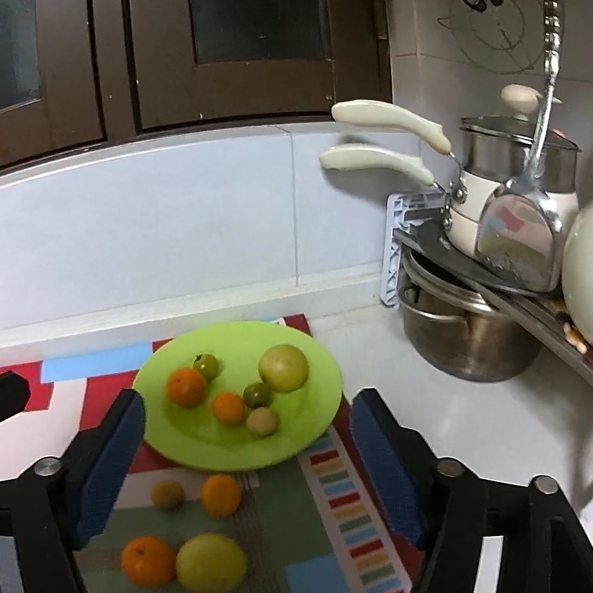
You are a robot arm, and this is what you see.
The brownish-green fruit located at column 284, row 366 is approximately 4.8 cm in width.
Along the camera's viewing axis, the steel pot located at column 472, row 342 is 33.2 cm out.
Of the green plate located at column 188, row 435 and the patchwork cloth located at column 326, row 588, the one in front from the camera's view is the patchwork cloth.
